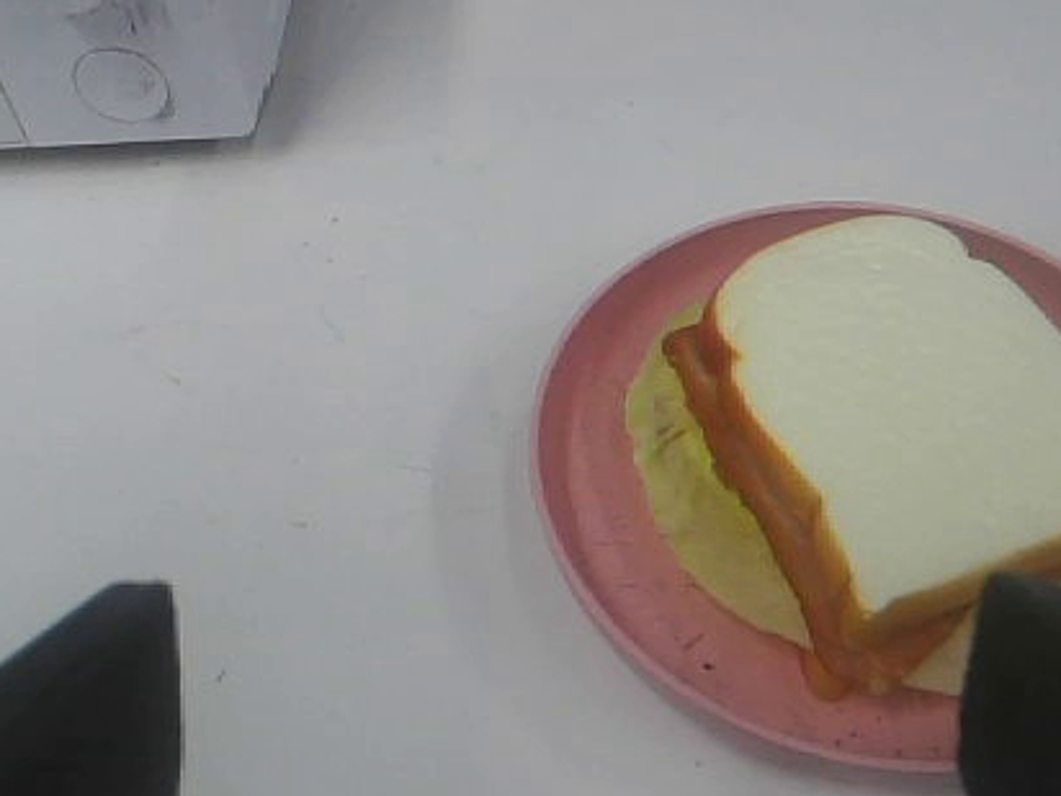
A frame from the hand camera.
Does the sandwich need to move down or up in the image so that it reaches the pink plate at (735, 671)?
Answer:
down
From what you can see, is the round button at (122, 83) narrow enough to fit between fingers opened to 7.1 cm? Yes or no?
Answer:
yes
To drag the sandwich across to the round button, does it go up or down in the image?
Answer:
up
Compared with the sandwich, which side is the round button on in the image, left or right?
Answer:
left
Horizontal centring check: should the pink plate at (735, 671) move left or right, with the camera held still?
Answer:
left
